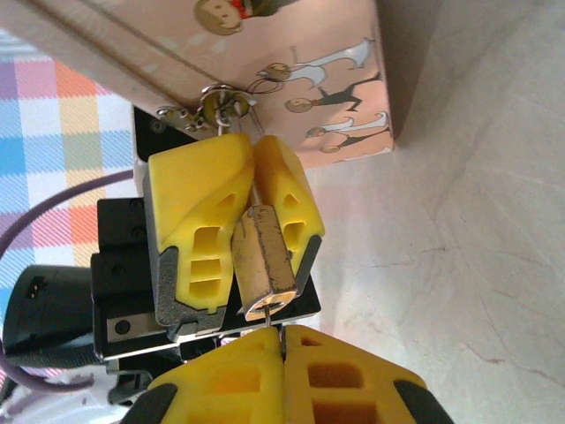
Input: Given 0.07 m, is the key at (268, 315) nearer the camera than that?
Output: no
Input: depth of the point at (99, 94)
Measure in m.
Output: 0.822 m
Input: So how far away from us is the padlock at (262, 265) in this picture, in m?
Output: 0.097 m
